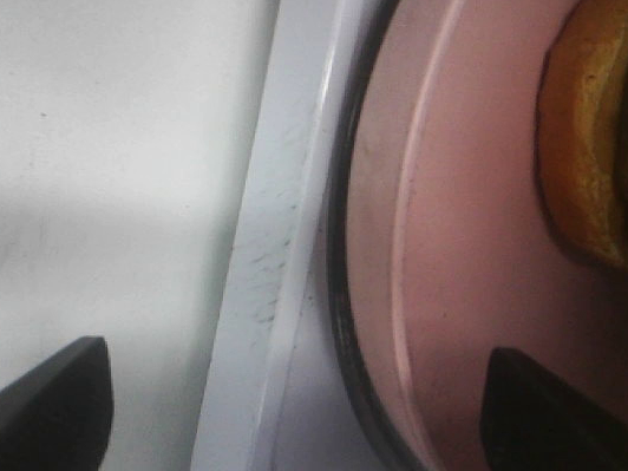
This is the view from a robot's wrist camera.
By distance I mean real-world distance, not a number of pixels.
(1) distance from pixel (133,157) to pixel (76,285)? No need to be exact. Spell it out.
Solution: Four centimetres.
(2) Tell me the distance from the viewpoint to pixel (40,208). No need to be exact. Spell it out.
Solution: Fifteen centimetres.
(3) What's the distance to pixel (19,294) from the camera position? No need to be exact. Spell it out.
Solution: Fifteen centimetres.
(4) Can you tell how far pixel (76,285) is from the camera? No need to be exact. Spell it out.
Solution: Sixteen centimetres.
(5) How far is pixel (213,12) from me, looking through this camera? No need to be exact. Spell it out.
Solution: Seventeen centimetres.
